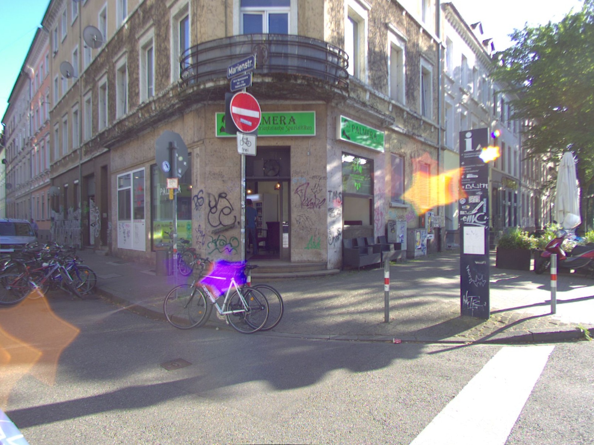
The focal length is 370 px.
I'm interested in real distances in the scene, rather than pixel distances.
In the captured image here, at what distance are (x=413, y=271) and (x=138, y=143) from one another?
9740 millimetres

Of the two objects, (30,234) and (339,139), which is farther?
(30,234)

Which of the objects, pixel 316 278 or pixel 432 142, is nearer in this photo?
pixel 316 278

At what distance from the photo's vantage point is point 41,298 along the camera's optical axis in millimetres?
7301

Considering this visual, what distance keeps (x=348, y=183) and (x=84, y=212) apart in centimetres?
1418

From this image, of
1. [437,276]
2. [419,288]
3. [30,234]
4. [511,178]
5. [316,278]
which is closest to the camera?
[419,288]

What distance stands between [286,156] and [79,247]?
1418 cm

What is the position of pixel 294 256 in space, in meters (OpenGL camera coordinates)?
(-0.07, -0.83, -9.33)

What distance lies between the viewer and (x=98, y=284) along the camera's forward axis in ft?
29.9

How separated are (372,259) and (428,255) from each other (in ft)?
18.0

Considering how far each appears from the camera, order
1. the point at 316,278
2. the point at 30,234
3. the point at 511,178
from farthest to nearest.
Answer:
the point at 511,178, the point at 30,234, the point at 316,278

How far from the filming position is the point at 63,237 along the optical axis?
21627 millimetres

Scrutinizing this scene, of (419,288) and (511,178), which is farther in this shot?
(511,178)

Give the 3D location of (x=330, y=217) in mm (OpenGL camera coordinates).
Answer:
(844, 124, -9507)

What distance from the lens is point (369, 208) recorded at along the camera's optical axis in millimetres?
11446

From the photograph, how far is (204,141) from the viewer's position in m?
9.38

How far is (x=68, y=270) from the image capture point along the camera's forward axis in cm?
838

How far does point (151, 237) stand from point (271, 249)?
4.37 metres

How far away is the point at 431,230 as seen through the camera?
1443 centimetres

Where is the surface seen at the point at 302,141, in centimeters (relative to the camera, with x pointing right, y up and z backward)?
(14, 199, -935)

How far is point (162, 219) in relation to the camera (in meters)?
11.9

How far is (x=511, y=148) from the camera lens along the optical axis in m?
28.4

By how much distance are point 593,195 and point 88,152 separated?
2694 cm
